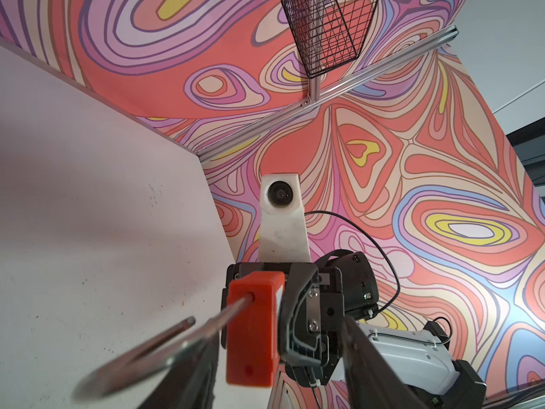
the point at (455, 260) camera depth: 27.0 inches
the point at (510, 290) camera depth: 25.9 inches
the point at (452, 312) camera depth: 26.8 inches
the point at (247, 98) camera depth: 26.8 inches
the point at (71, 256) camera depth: 11.1 inches
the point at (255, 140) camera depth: 33.0 inches
